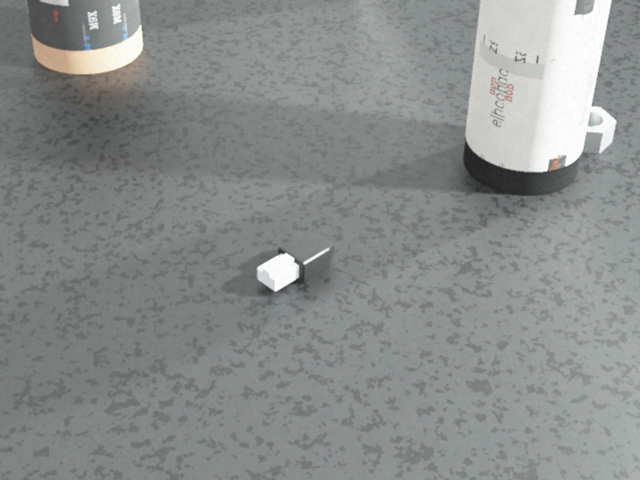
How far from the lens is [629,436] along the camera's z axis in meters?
0.441

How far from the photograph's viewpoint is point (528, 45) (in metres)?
0.518

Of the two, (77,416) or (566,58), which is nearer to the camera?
(77,416)

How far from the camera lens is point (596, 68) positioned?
0.541m

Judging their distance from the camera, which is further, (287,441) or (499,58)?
(499,58)

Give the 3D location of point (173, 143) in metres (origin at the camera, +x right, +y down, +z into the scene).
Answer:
(-0.078, -0.052, 0.601)

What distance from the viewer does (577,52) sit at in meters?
0.521

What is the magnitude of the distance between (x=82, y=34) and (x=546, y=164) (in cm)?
27.4

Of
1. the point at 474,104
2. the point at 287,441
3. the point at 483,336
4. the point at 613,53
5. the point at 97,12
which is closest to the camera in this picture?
the point at 287,441

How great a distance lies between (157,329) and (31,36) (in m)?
0.286

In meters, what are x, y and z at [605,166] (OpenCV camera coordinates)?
(0.150, -0.039, 0.590)

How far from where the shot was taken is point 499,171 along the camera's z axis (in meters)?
0.564

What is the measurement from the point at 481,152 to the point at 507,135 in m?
0.021

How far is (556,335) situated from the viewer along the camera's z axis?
1.595ft

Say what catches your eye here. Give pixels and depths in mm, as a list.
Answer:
- plug [297, 260]: 505 mm

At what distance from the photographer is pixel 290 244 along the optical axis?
20.23 inches

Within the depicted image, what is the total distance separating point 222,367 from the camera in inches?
18.40

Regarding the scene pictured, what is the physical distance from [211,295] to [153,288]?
0.027 meters
